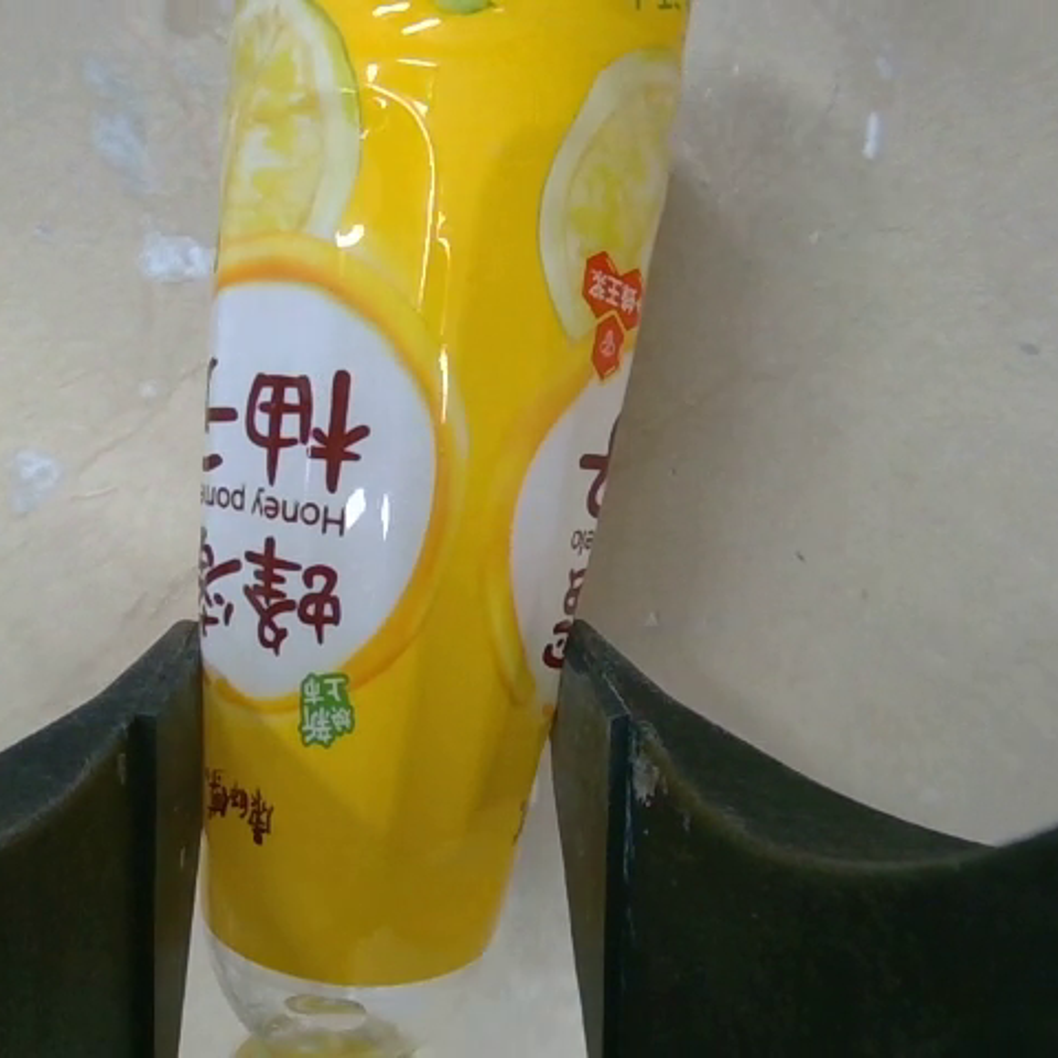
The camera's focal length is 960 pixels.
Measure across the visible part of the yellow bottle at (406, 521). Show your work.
Real size ≈ 5.2 cm
Edges: (204, 508), (591, 534)
Apparent size = √((591 - 204)² + (534 - 508)²) = 388 px
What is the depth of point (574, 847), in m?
0.129
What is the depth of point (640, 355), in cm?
20.7
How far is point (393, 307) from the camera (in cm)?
11.5
